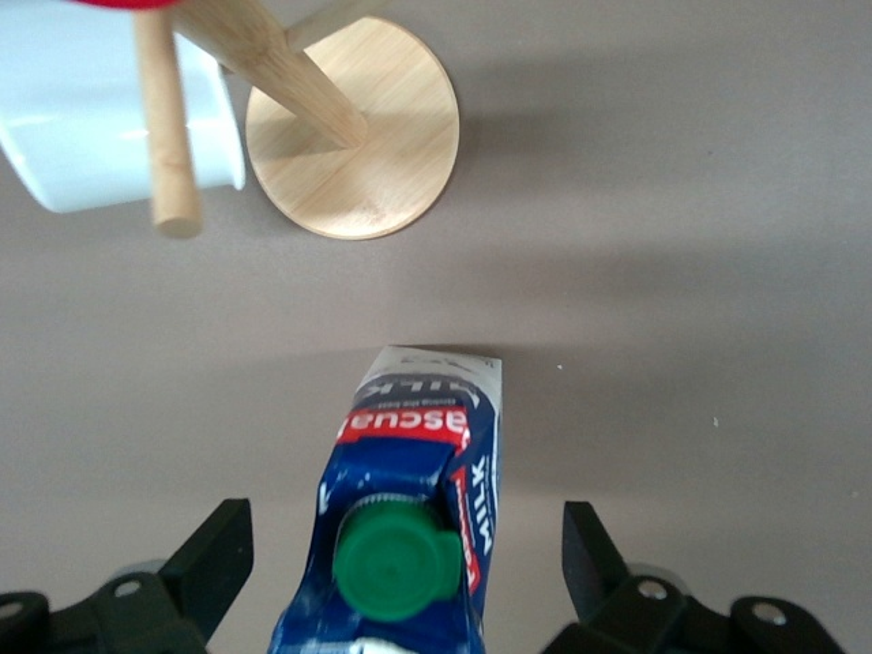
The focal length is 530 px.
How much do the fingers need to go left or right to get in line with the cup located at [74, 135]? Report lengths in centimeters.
Left: 10.1 centimeters
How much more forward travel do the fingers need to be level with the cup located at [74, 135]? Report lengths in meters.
0.005 meters
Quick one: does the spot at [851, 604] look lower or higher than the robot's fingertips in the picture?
Lower
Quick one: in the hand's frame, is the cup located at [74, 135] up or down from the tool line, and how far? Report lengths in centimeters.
Up: 12.2 centimeters
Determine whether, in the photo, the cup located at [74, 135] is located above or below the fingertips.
Above
